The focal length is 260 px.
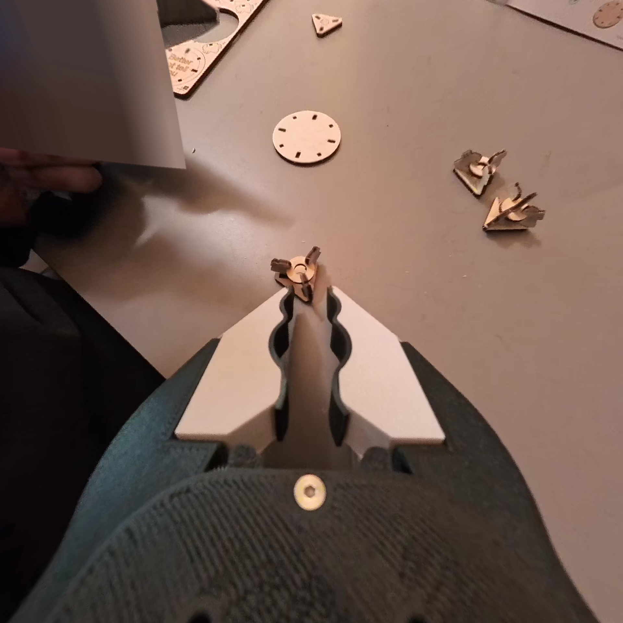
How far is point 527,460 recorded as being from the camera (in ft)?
0.45

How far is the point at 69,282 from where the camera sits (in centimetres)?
17.4

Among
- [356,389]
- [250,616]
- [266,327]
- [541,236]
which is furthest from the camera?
[541,236]

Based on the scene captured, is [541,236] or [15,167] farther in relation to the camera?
[541,236]

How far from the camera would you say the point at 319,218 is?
185 mm

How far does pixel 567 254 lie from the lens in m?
0.17

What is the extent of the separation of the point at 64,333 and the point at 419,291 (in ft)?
0.72

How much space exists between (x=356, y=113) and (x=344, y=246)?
4.89 inches

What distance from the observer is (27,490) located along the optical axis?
0.389ft

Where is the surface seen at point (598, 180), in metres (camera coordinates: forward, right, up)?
(0.189, 0.207, 0.095)

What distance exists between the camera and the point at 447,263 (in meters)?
0.17

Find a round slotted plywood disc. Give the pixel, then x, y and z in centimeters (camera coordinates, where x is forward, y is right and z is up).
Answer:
(306, 138), at (20.4, -0.4, 13.5)

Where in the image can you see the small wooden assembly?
(296, 271)

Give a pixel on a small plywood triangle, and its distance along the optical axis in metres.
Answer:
(326, 23), 0.244 metres

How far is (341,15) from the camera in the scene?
253mm

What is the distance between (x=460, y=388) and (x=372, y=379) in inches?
3.93

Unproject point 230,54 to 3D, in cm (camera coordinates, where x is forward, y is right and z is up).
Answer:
(23.9, -7.4, 23.5)

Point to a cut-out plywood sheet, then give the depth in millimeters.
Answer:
(199, 60), 232 millimeters

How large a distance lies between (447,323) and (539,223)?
101 millimetres

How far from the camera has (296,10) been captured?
256mm

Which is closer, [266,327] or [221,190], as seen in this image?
[266,327]
